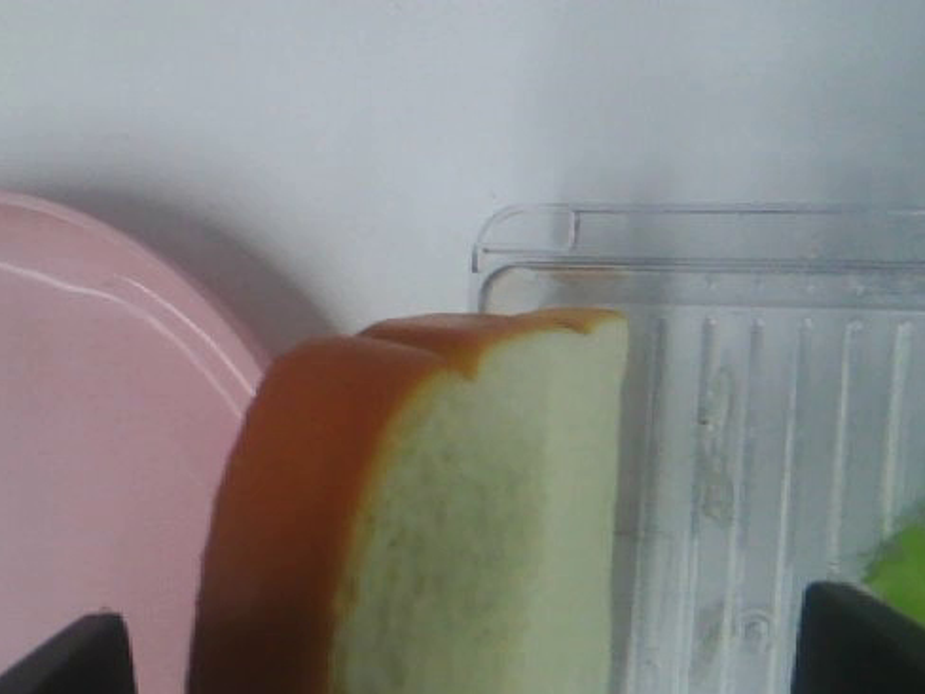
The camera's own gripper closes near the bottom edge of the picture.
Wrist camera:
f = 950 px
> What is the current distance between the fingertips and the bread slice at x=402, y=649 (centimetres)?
About 0.7cm
